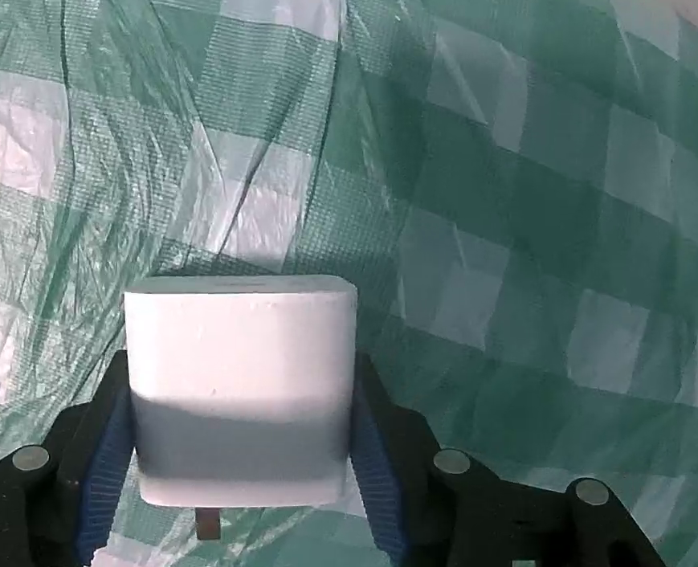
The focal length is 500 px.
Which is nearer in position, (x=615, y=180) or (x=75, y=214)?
(x=75, y=214)

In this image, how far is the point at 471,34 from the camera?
12.5cm

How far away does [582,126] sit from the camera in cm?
13.7

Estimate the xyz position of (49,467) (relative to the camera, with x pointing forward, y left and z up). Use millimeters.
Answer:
(68, 48, -32)

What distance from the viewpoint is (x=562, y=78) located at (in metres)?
0.133

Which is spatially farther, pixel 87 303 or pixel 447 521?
pixel 87 303

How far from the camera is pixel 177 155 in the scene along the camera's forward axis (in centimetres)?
11.3

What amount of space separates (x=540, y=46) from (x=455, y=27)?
3.0 cm

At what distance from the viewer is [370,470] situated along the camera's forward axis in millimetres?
93

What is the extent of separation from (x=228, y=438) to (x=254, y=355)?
2.0 centimetres

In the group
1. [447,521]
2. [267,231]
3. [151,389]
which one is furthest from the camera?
[267,231]

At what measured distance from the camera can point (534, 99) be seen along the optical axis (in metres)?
0.132

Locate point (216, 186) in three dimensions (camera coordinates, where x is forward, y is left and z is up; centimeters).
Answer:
(11.6, 3.2, 2.4)

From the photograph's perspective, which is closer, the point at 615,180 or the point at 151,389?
the point at 151,389

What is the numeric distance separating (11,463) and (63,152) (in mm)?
78

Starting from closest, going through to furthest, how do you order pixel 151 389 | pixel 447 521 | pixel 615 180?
pixel 447 521 → pixel 151 389 → pixel 615 180

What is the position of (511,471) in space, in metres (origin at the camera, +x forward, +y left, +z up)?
(0.147, -0.055, -0.060)

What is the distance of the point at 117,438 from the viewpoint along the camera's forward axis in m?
0.087

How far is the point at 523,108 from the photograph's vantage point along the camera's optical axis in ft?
0.431

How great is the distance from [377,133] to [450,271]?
0.041m

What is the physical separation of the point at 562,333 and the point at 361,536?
86mm

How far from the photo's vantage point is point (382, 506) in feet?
0.272
